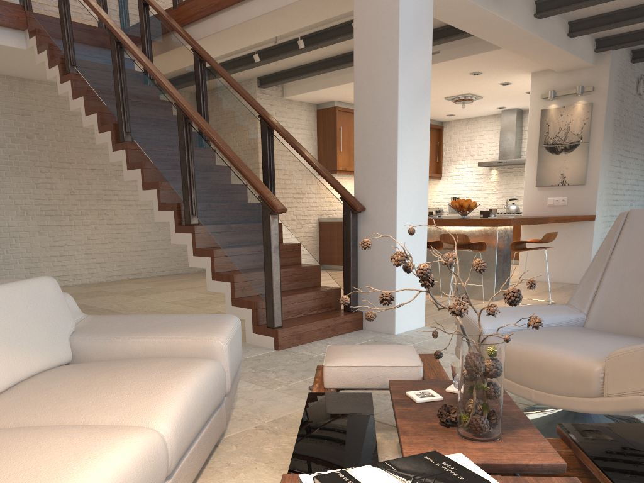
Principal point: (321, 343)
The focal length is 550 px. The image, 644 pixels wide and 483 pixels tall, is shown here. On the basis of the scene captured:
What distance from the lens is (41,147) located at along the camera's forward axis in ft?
25.4

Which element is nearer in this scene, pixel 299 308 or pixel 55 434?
pixel 55 434

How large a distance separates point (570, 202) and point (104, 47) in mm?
5910

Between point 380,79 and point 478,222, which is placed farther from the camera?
point 478,222

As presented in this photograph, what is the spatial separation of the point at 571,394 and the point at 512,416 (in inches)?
26.8

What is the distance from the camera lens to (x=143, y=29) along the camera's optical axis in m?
6.14

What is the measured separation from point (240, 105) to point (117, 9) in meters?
2.58

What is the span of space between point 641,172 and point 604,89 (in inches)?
83.0

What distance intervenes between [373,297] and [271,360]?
4.14 ft

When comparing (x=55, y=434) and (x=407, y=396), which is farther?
(x=407, y=396)

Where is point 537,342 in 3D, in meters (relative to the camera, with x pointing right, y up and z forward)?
(0.95, 0.01, 2.42)

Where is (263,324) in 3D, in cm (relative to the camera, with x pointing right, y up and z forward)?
(-46, 15, 431)

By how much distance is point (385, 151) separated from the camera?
4.34 meters

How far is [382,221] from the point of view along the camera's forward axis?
448cm

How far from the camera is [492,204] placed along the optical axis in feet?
36.1

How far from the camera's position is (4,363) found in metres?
1.98

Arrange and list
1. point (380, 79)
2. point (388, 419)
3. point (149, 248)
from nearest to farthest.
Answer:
point (388, 419) < point (380, 79) < point (149, 248)

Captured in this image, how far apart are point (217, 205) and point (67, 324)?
2229 mm

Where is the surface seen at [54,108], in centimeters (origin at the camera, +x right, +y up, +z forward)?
(-381, 335, 780)

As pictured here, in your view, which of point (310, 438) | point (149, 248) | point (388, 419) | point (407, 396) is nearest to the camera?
point (310, 438)

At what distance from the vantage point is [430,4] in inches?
169

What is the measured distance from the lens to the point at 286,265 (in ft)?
16.6

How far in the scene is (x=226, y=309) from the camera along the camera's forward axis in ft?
14.7
